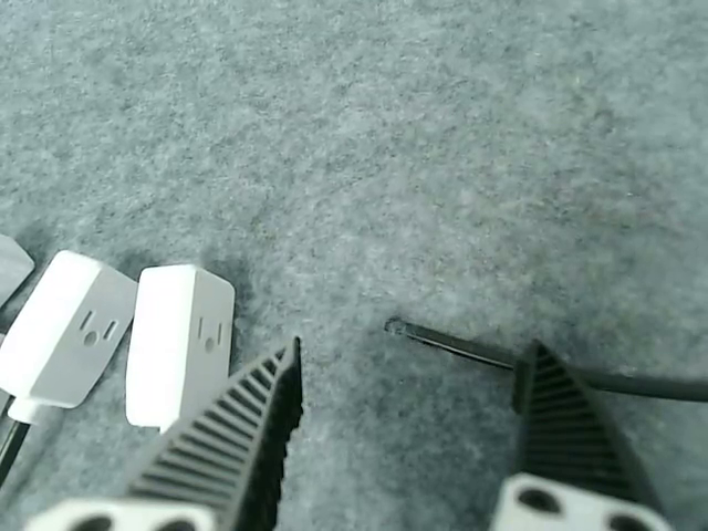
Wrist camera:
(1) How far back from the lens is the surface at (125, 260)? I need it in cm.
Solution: I'd say 17.6 cm.
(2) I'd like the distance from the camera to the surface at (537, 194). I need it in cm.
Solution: The depth is 15.9 cm.
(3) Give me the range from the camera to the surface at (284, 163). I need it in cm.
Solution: Maybe 18.0 cm.
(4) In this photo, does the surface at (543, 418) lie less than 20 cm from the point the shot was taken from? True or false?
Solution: true
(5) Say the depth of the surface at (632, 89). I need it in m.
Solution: 0.165 m or so.
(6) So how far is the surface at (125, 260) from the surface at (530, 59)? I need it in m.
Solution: Straight line: 0.158 m.
